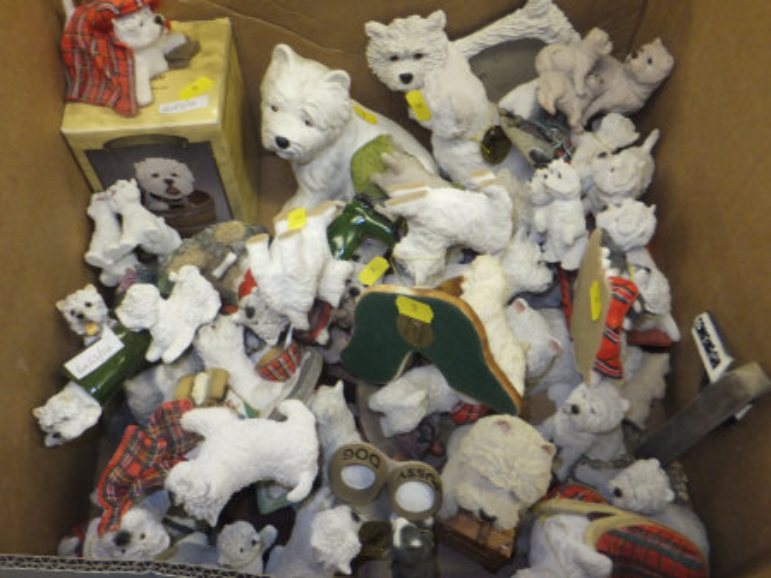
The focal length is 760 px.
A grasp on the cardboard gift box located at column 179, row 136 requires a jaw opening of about 11.1 centimetres.
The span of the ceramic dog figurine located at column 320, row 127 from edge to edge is 8.0 centimetres.
